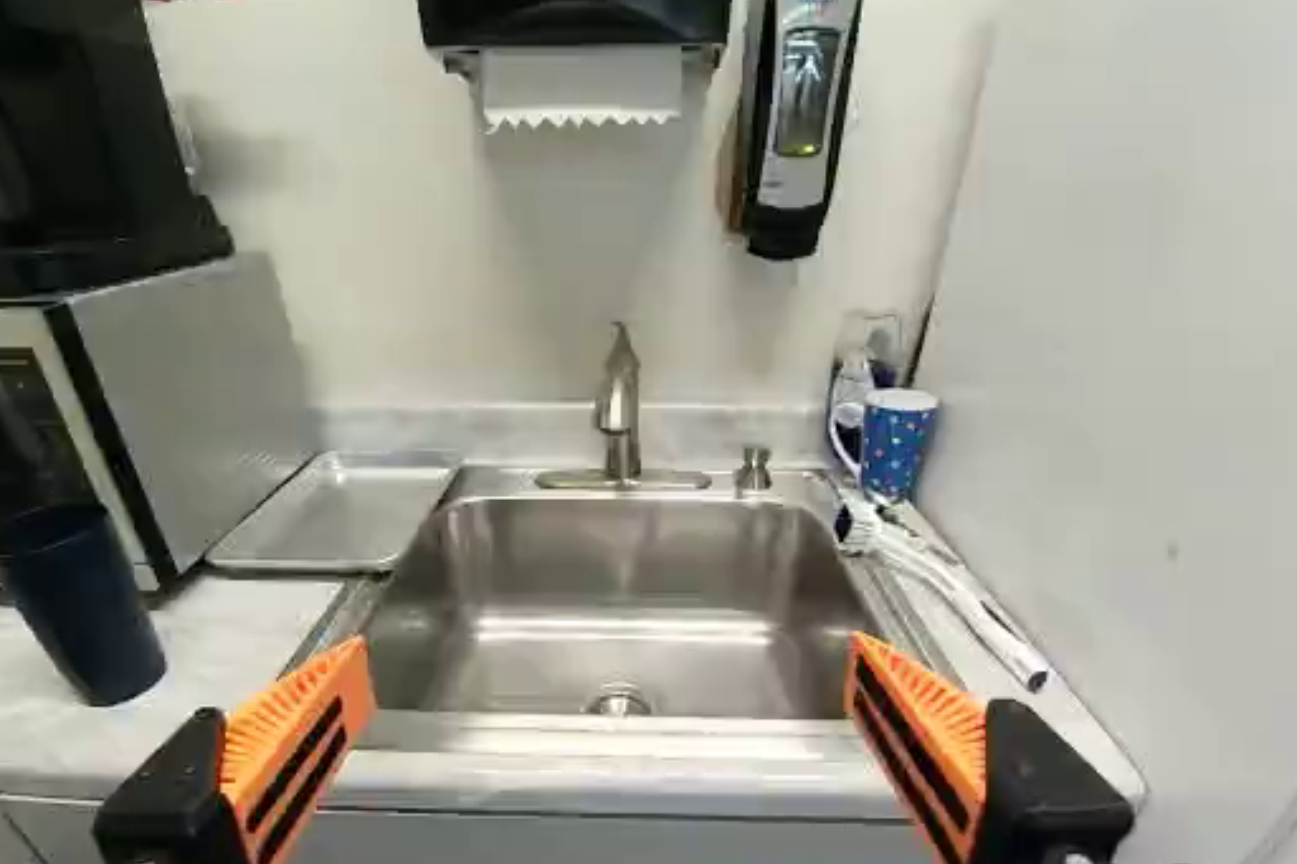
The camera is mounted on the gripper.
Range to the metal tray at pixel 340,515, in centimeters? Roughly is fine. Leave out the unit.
82

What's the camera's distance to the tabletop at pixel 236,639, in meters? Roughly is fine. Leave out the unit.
0.60

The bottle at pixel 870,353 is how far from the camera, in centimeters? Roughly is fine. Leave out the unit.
85

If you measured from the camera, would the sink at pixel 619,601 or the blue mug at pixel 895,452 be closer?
blue mug

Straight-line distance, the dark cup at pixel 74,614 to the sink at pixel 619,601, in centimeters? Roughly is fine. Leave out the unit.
63

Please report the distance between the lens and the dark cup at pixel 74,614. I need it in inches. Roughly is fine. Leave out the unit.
19

